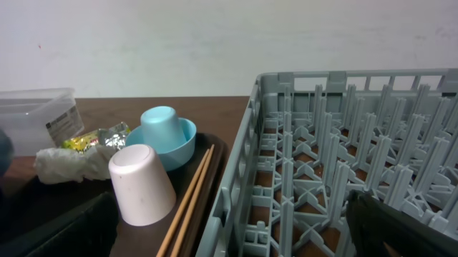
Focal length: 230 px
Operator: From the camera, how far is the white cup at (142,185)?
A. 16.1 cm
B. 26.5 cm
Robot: B
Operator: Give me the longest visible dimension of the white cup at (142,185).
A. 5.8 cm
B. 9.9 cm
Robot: B
